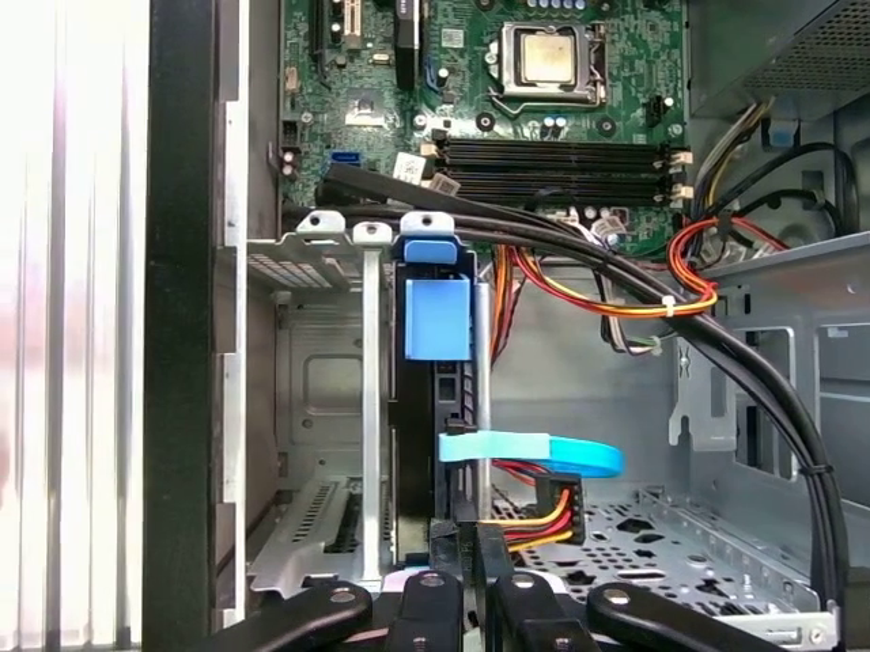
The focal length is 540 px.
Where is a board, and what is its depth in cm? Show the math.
Location: (645, 37)
Opposite edges: (282, 102), (683, 102)
Size in pixels = 683 - 282 = 401 px
Actual size ≈ 24.5 cm
Depth = focal length · actual size / size in pixels = 540 · 24.5 / 401 = 33.0 cm
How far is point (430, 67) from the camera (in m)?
0.308
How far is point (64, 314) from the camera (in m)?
0.317
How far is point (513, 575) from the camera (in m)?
0.113
